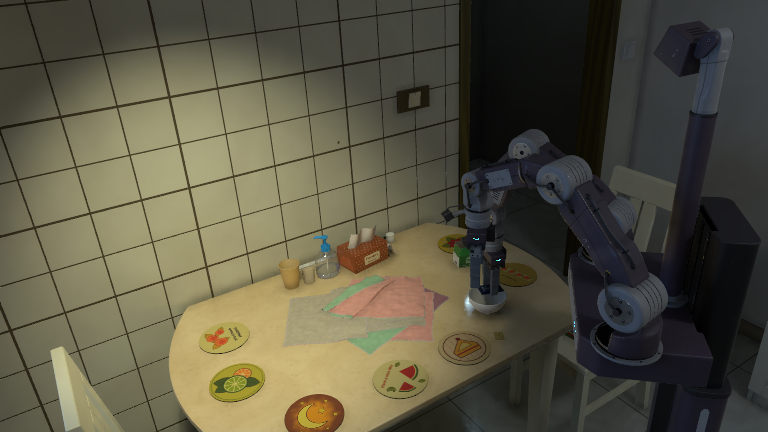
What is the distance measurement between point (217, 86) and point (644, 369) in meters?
1.43

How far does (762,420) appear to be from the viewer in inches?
94.63

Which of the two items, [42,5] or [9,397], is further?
[9,397]

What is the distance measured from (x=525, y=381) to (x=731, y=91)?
159.7 cm

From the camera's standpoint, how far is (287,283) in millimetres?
2084

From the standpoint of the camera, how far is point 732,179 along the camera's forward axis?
8.938 ft

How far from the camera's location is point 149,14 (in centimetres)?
166.1

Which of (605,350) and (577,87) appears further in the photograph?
(577,87)

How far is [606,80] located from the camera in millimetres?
2822

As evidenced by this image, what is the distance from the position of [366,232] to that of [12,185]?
3.710 feet

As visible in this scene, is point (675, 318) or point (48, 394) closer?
point (675, 318)

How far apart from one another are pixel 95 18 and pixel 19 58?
0.718 ft

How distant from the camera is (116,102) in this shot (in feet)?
5.57

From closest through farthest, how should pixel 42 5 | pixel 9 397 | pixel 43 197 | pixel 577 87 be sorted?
pixel 42 5 < pixel 43 197 < pixel 9 397 < pixel 577 87

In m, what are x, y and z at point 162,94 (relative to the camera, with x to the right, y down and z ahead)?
(-0.665, -0.365, 1.756)

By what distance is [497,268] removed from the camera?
1.80m

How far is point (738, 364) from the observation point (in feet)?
8.87

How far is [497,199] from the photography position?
171.3cm

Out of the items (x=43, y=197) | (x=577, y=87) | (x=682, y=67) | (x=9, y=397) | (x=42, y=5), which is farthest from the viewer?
(x=577, y=87)

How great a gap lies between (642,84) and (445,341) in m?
1.95

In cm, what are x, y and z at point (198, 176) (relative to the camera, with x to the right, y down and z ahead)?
(-60.4, -12.9, 190.6)

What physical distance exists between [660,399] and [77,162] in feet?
5.77

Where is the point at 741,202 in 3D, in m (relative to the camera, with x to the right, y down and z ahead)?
(1.660, -0.063, 2.719)
